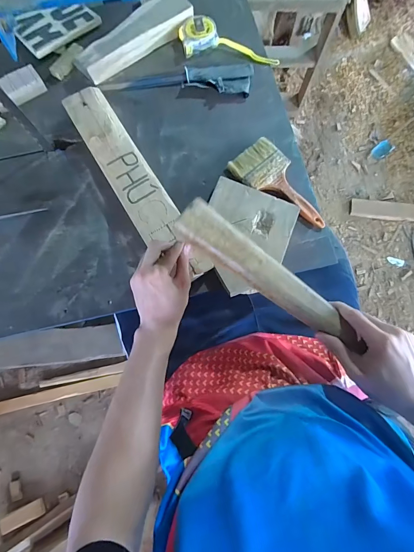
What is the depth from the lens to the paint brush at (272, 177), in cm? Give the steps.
Edges: (244, 150), (322, 228)
True span across the view ≈ 19.0 cm
Apparent span = √((322 - 244)² + (228 - 150)²) = 110 px
Focal length ≈ 310 px
Depth = focal length · true span / apparent span = 310 · 19.0 / 110 = 53.5 cm
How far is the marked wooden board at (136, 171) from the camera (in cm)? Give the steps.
Edges: (80, 90), (195, 276)
True span across the view ≈ 36.1 cm
Apparent span = √((195 - 80)² + (276 - 90)²) = 219 px
Depth = focal length · true span / apparent span = 310 · 36.1 / 219 = 51.1 cm
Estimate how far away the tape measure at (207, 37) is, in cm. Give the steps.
Edges: (183, 48), (278, 59)
True span across the view ≈ 18.7 cm
Apparent span = √((278 - 183)² + (59 - 48)²) = 96 px
Depth = focal length · true span / apparent span = 310 · 18.7 / 96 = 60.4 cm
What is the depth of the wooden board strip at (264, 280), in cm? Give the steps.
Edges: (183, 211), (359, 354)
True span across the view ≈ 29.2 cm
Apparent span = √((359 - 183)² + (354 - 211)²) = 227 px
Depth = focal length · true span / apparent span = 310 · 29.2 / 227 = 39.9 cm
